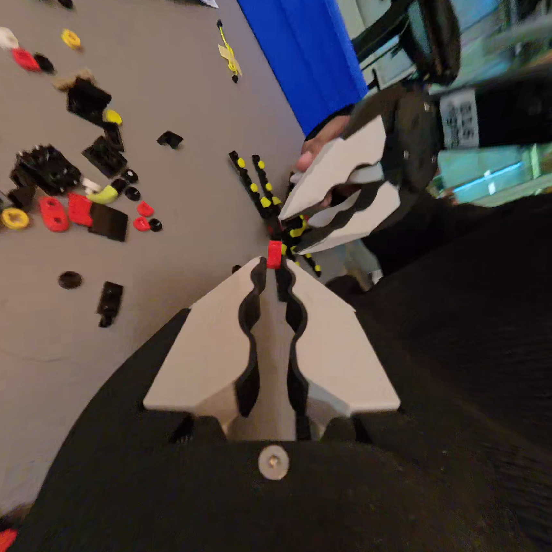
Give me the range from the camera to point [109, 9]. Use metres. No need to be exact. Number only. 0.18
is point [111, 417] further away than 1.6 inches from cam yes
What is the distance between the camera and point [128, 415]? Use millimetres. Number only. 61
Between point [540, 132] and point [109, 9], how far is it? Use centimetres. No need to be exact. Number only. 29
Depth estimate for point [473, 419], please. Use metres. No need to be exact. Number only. 0.17
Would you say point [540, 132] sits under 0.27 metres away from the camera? yes
